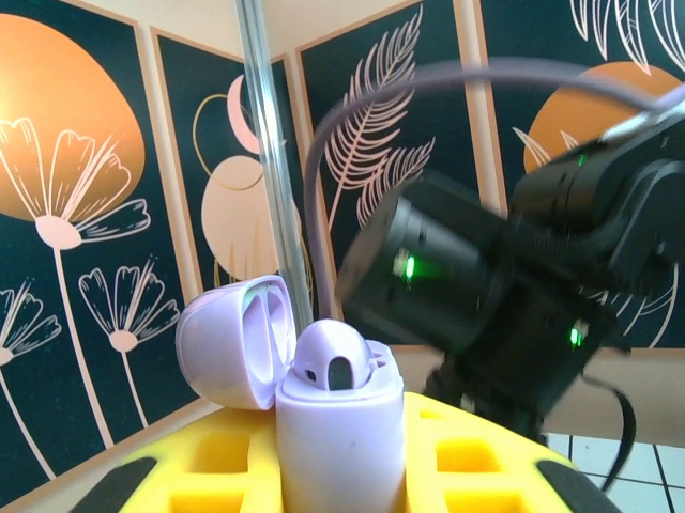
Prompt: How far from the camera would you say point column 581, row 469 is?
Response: 54.6 centimetres.

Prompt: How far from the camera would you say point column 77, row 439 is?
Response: 53.6 centimetres.

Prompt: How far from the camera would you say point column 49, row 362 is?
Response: 51.9 centimetres.

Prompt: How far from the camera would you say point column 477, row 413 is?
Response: 19.6 centimetres.

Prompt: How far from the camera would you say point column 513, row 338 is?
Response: 19.2 centimetres.

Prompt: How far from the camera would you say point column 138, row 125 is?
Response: 65.5 centimetres.

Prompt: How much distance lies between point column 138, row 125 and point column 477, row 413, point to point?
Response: 65.7 centimetres.

